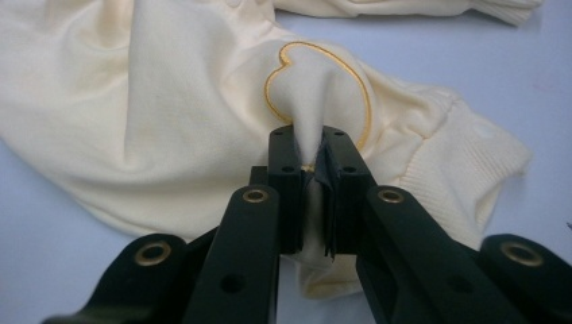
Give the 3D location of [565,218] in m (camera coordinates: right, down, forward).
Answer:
(0.113, 0.022, 0.117)

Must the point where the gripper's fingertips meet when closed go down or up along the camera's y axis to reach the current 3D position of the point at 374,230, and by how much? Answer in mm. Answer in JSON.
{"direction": "down", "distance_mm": 21}

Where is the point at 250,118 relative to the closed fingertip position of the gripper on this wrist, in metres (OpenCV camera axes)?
(-0.020, -0.014, 0.015)

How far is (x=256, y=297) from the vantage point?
0.049 m

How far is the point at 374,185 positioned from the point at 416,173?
30 millimetres

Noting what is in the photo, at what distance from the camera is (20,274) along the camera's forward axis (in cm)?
11.6

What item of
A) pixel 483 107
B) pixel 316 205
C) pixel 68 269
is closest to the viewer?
pixel 316 205

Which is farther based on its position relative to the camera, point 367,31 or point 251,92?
point 367,31

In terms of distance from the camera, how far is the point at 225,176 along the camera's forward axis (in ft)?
0.363

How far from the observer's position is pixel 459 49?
167 millimetres

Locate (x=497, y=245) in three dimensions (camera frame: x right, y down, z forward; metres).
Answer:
(0.045, 0.018, 0.062)

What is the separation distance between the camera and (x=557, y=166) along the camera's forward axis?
0.128 meters

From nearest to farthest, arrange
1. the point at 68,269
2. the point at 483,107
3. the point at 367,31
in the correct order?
the point at 68,269, the point at 483,107, the point at 367,31

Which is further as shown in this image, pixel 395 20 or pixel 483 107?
pixel 395 20

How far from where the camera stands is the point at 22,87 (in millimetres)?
141

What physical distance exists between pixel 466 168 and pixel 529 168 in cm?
3.5

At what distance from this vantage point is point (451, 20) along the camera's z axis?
0.179 meters

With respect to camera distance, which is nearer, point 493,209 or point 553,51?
point 493,209

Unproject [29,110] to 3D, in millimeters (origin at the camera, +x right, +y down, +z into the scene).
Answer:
(-120, -24, 135)

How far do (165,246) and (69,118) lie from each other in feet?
0.368

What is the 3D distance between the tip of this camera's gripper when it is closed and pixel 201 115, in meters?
0.040

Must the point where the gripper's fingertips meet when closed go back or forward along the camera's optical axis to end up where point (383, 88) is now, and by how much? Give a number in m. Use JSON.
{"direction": "forward", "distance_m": 0.031}

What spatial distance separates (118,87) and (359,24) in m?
0.143

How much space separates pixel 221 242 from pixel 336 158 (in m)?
0.044

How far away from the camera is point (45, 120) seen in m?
0.133

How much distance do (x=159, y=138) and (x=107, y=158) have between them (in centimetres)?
2.5

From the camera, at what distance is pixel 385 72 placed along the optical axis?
0.161m
